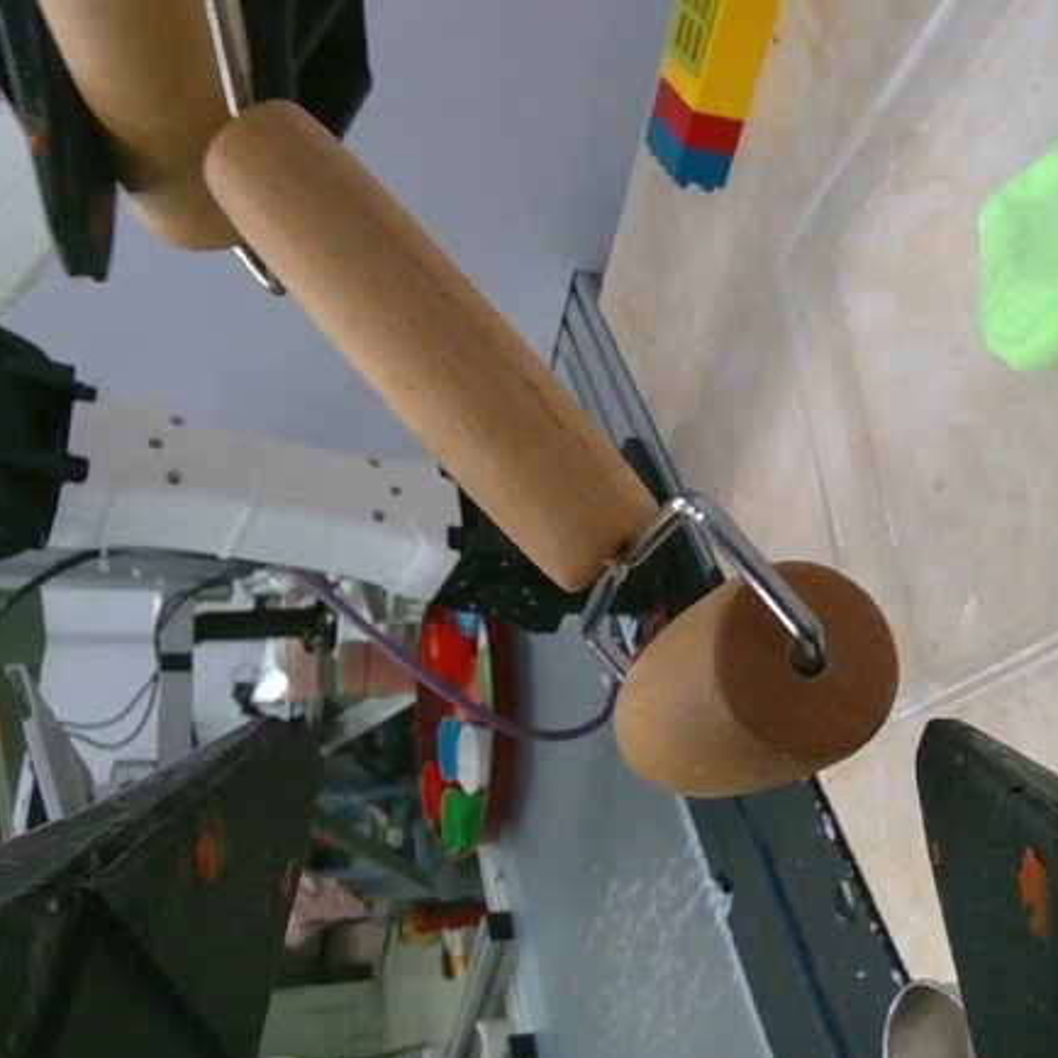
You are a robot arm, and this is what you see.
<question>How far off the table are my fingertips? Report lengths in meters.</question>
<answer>0.210</answer>
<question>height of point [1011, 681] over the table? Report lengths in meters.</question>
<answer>0.000</answer>
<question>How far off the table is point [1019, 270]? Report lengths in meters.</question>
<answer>0.026</answer>
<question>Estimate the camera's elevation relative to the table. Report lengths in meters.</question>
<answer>0.261</answer>
